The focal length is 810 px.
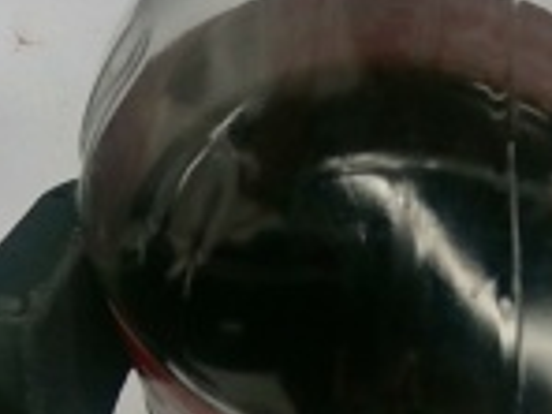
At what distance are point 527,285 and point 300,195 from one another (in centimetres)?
2.0

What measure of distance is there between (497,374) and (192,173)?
0.031m

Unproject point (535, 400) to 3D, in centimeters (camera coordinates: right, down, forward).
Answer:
(2.2, 1.6, 6.8)

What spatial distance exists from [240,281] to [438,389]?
0.061ft

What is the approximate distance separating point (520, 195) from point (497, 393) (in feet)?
0.055

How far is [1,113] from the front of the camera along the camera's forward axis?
27.7cm

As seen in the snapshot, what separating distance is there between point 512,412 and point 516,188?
1.9cm

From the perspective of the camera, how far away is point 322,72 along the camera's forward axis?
6.5cm

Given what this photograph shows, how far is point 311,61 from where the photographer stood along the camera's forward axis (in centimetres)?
6.6

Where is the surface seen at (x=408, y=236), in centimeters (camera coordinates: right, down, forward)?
(1.1, 0.2, 6.5)

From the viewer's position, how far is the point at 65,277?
0.263 ft

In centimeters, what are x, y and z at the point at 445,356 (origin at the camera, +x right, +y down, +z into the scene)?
(1.4, 1.2, 6.6)

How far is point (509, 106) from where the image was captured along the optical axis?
6.4 centimetres

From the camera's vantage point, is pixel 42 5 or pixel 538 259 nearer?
pixel 538 259

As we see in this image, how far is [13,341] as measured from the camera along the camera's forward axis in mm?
72

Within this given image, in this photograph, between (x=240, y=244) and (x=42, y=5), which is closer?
(x=240, y=244)

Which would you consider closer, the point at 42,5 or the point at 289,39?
the point at 289,39

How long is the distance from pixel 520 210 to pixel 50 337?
0.144 ft

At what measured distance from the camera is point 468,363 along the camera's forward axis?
0.067 m

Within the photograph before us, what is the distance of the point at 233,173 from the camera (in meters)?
0.069

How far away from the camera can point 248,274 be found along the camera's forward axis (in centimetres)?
6.9
